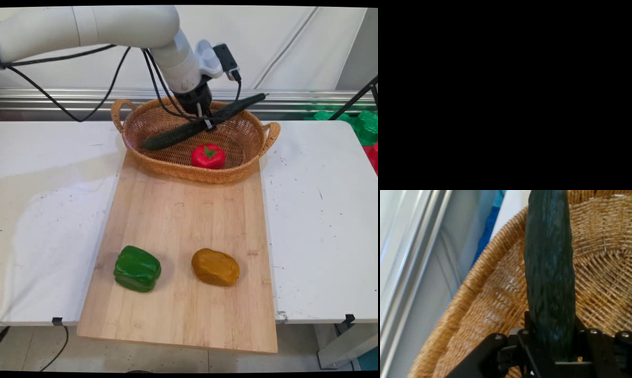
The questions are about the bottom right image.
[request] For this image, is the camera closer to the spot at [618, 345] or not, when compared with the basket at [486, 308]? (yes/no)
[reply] yes
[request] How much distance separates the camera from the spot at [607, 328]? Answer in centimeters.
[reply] 23.2cm
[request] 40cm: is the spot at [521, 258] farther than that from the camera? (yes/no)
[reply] no
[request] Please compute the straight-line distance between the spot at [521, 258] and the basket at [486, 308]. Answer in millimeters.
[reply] 61mm
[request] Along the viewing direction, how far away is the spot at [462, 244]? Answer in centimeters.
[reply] 62.1cm
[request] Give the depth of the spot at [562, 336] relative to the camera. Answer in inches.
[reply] 5.6in
